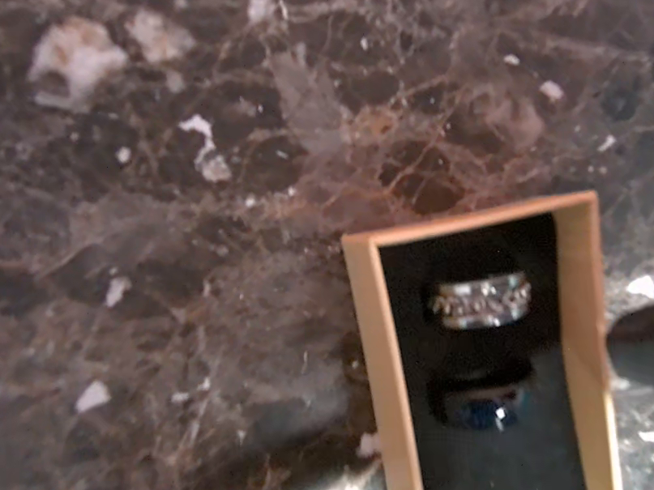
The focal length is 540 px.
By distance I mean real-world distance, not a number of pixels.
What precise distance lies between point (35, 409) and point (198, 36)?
0.07 m

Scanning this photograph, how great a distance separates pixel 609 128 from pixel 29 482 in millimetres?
146

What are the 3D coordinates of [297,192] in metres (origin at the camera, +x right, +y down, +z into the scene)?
(-0.005, -0.010, 0.117)

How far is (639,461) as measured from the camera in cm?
13.6

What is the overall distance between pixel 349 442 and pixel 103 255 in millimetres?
62

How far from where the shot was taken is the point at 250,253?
116 millimetres

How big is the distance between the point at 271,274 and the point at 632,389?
3.93 inches

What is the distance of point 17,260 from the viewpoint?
0.356 ft

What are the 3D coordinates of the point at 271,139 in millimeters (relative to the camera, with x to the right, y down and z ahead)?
(-10, -19, 116)

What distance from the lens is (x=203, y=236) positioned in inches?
4.49

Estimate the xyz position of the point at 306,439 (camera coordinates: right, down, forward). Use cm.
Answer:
(-0.4, 4.0, 11.9)

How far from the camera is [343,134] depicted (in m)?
0.12

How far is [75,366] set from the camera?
111 mm

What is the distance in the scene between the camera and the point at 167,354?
0.11 meters

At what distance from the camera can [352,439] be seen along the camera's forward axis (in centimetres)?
12.1

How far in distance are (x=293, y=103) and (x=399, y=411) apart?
0.06 m

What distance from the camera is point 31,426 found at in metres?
0.11

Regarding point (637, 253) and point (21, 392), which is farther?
point (637, 253)

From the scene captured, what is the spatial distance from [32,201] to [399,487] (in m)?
0.09

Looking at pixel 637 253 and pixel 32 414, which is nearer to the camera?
pixel 32 414
